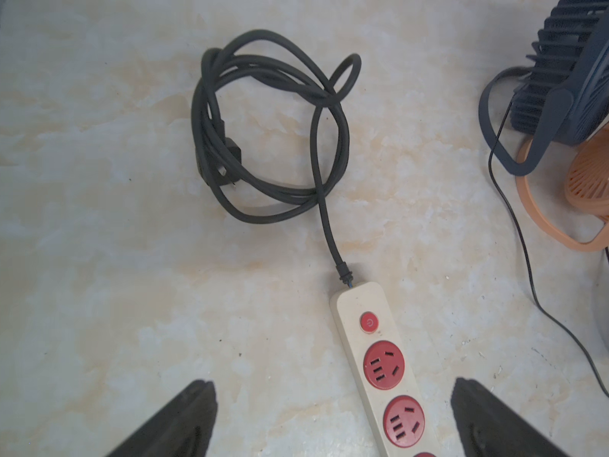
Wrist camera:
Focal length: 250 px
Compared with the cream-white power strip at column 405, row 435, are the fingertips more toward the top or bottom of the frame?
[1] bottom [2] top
[2]
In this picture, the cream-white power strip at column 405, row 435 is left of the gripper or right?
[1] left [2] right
[2]
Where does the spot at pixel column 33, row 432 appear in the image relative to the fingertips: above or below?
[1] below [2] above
[1]
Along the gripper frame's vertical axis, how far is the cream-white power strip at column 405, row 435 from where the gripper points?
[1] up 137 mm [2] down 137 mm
[2]
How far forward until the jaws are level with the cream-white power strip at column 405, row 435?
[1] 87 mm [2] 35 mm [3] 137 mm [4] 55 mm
[4]
